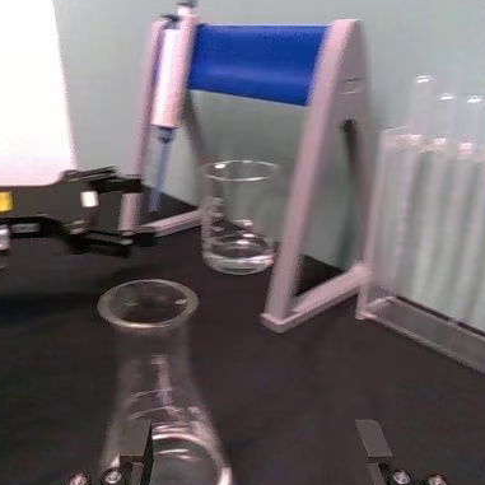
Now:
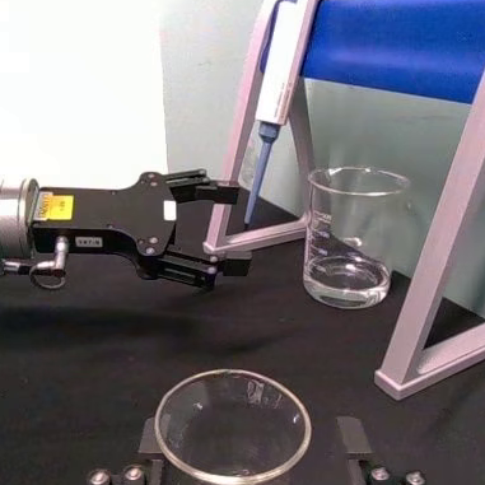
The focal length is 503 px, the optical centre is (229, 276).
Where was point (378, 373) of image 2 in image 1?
[263, 315]
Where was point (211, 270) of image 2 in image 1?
[126, 242]
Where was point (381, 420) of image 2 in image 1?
[268, 347]
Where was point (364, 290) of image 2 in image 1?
[254, 259]
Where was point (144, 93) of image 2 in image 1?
[47, 104]
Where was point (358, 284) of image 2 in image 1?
[248, 254]
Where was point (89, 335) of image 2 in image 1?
[27, 313]
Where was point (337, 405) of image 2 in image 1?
[235, 341]
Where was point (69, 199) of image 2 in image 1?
[6, 194]
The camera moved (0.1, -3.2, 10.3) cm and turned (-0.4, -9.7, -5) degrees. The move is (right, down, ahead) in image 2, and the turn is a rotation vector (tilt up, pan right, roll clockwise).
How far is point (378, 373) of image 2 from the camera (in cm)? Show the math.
Same point in image 1: (263, 315)
Lens distortion: small
Without the rotation = (263, 315) rotated by (0.4, 9.7, 5) degrees = (347, 319)
Parallax in y = 319 − 373 = -54 px
Pixels from centre = 319 − 276 = 43 px
Depth = (focal length × move down − pixels from centre × move ahead) ÷ parallax = (503 × (-3.2) − 43 × 10.3) ÷ (-54) = (-1609.6 − 442.9) ÷ (-54) = -2052.5 ÷ (-54) = 38.0 cm
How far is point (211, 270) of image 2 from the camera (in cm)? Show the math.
Same point in image 1: (126, 242)
Lens distortion: small
Without the rotation = (126, 242) rotated by (0.4, 9.7, 5) degrees = (216, 234)
Parallax in y = 234 − 270 = -36 px
Pixels from centre = 234 − 276 = -42 px
Depth = (focal length × move down − pixels from centre × move ahead) ÷ parallax = (503 × (-3.2) − (-42) × 10.3) ÷ (-36) = (-1609.6 − (-432.6)) ÷ (-36) = -1177 ÷ (-36) = 32.7 cm
